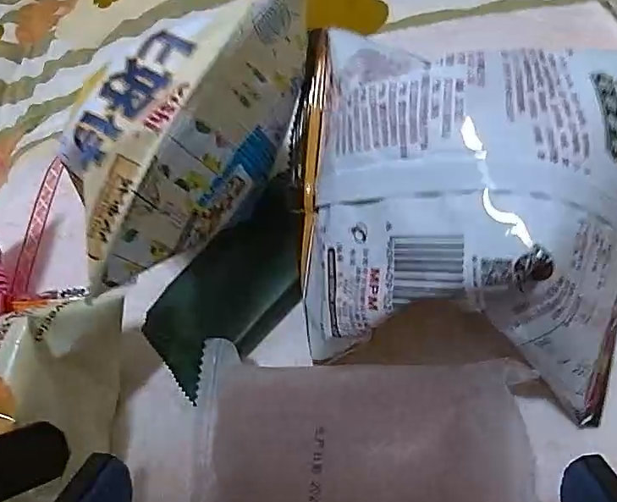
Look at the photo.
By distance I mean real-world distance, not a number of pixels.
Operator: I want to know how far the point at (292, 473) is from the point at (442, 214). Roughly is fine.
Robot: 0.08 metres
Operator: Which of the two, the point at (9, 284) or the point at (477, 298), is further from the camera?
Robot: the point at (9, 284)
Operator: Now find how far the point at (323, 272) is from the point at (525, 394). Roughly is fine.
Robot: 0.07 metres
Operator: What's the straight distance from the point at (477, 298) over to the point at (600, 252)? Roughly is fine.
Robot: 0.03 metres
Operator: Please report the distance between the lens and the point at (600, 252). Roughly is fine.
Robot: 0.11 metres
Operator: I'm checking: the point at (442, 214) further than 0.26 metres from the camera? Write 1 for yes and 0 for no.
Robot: 0
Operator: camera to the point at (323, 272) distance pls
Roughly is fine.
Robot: 0.15 metres
